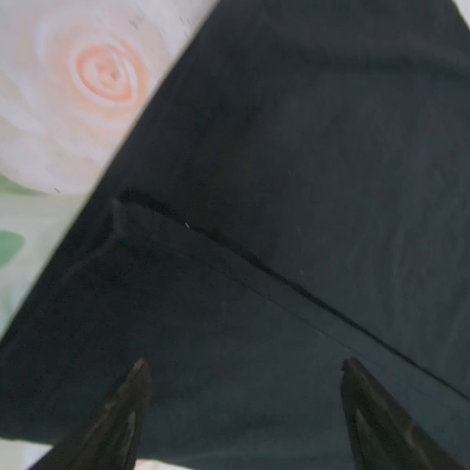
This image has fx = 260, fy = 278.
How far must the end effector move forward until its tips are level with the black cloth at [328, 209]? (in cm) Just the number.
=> 11.3
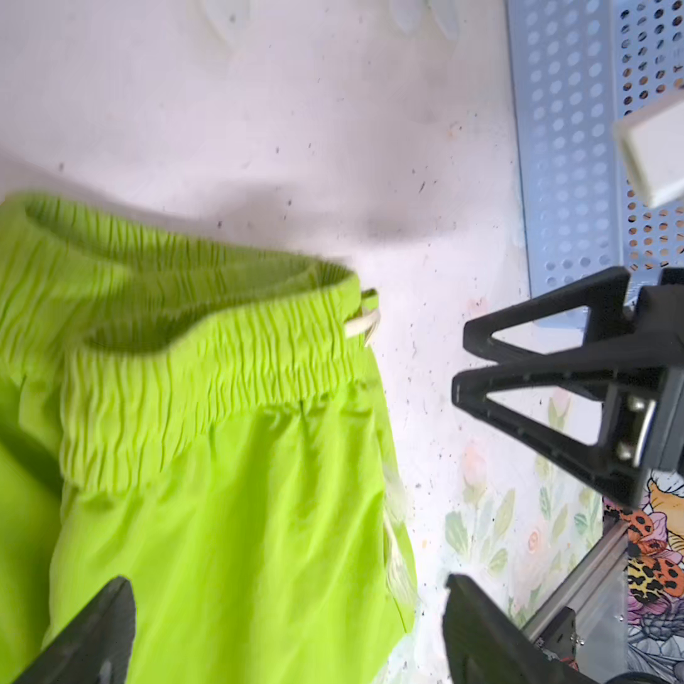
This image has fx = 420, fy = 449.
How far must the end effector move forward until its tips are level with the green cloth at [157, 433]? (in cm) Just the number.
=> 7.7
